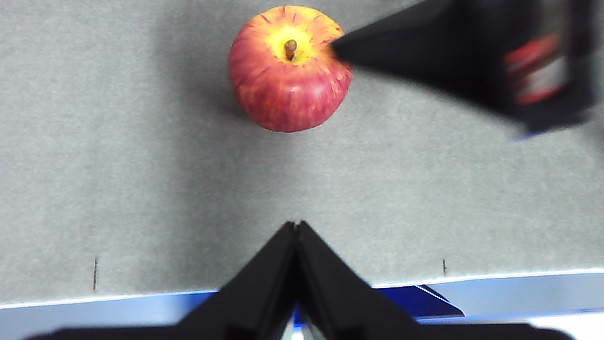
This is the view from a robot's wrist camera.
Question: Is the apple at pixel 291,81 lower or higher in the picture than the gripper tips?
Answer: Higher.

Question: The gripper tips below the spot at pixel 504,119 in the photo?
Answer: Yes.

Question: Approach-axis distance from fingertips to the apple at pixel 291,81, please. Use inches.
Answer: Around 5 inches.

